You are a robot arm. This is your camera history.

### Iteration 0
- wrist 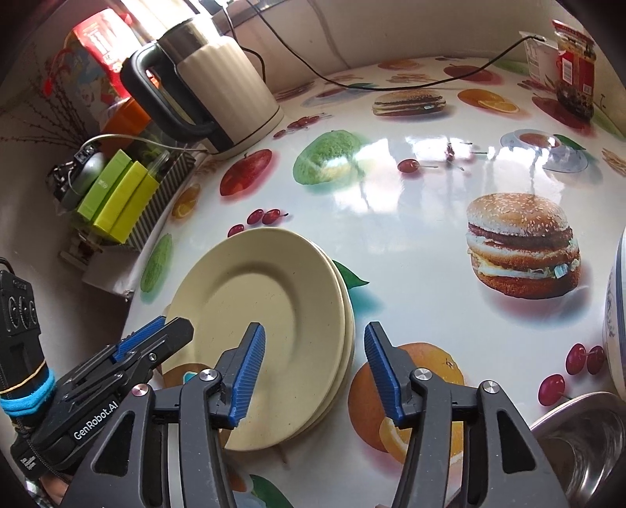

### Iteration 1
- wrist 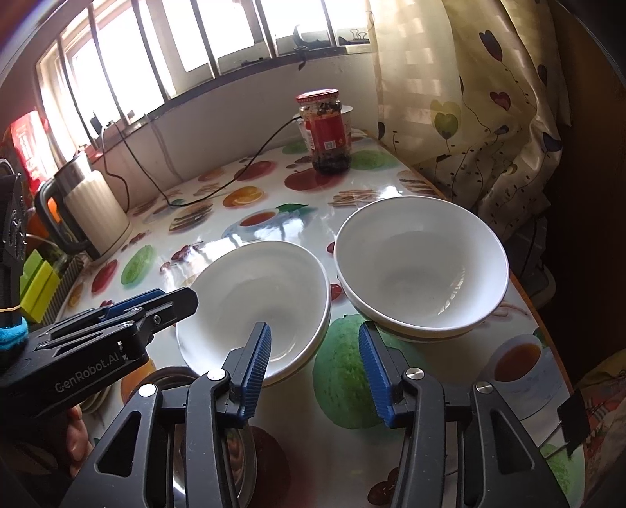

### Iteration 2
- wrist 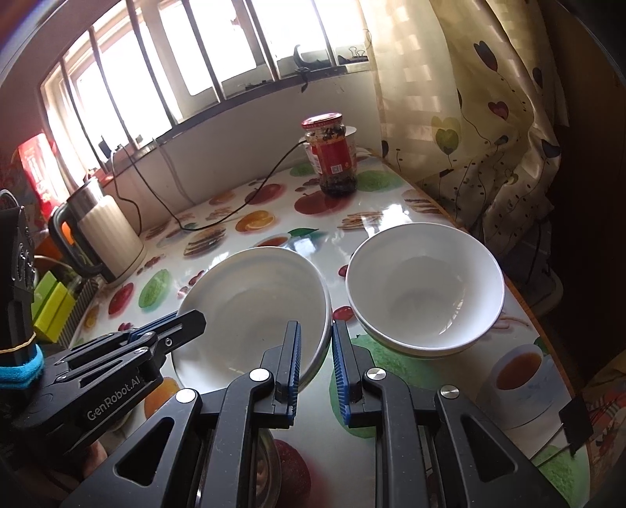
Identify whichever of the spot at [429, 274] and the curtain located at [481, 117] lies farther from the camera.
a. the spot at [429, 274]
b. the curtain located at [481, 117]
b. the curtain located at [481, 117]
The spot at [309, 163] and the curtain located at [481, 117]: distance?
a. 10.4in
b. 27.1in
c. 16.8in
c. 16.8in
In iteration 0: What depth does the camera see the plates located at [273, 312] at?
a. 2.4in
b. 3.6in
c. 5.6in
c. 5.6in
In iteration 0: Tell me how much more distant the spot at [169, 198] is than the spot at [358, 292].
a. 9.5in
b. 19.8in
a. 9.5in
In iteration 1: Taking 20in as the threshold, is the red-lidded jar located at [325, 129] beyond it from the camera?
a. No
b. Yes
a. No
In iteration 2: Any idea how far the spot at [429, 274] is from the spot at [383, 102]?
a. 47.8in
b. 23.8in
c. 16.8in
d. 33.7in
c. 16.8in
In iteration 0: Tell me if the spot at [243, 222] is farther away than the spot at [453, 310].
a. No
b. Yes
b. Yes
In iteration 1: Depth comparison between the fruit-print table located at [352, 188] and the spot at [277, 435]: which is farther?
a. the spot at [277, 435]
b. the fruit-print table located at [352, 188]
b. the fruit-print table located at [352, 188]
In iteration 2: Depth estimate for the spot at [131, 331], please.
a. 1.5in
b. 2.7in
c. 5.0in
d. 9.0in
c. 5.0in
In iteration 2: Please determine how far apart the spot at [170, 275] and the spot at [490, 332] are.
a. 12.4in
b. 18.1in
b. 18.1in
